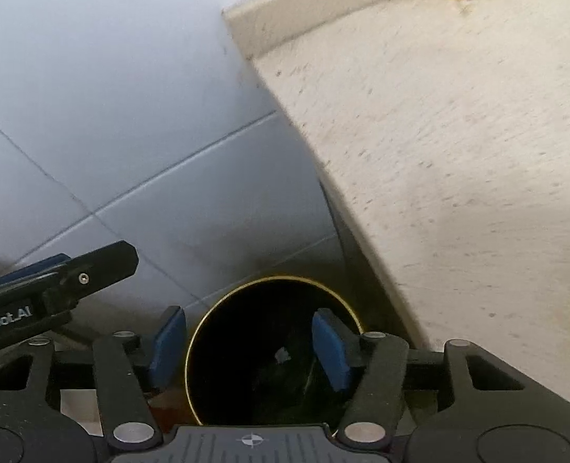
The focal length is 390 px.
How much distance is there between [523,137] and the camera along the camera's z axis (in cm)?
18.4

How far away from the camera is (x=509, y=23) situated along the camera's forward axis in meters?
0.23

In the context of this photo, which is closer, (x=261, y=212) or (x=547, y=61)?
(x=547, y=61)

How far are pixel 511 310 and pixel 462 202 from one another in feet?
0.19

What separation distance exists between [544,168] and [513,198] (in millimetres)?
29

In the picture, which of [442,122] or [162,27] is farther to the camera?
[162,27]

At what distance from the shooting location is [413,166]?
0.643ft

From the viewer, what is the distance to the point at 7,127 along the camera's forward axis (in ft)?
0.82

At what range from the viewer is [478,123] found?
0.20 metres

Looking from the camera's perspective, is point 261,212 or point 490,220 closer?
point 490,220

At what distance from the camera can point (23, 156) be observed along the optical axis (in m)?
0.28

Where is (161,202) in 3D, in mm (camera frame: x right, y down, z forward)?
(-126, -30, 387)

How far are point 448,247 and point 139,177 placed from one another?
286 millimetres

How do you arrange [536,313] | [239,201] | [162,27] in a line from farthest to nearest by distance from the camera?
[239,201] → [162,27] → [536,313]

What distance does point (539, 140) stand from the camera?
180mm

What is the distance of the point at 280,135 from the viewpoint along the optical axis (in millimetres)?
379

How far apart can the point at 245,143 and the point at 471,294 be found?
0.27m

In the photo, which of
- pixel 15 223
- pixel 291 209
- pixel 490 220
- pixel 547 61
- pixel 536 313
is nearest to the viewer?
pixel 536 313

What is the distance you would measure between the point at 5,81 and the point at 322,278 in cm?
53.6

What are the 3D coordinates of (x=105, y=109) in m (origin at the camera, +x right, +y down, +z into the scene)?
(-0.145, -0.100, 0.283)

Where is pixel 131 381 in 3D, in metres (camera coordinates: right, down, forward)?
(-0.030, 0.030, 0.070)

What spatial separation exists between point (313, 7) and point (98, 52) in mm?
167

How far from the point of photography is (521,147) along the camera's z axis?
0.597 feet
